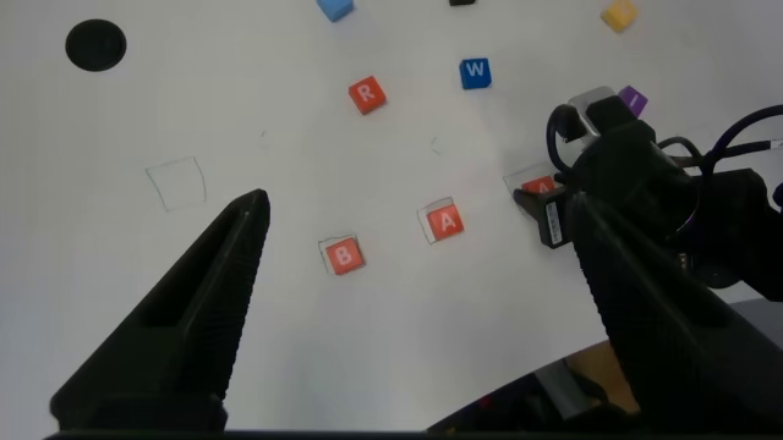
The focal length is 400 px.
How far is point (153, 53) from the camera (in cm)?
41.9
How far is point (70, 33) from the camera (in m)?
0.41
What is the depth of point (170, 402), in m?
0.07
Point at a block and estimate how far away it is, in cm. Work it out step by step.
Pixel: (474, 67)
Edges: (474, 58), (476, 89)
Size in the image = √((476 − 474)² + (89 − 58)²) = 31 px
Physical size ≈ 3.3 cm
Depth = focal length × physical size ÷ size in the image = 400 × 3.3 ÷ 31 = 42.6 cm
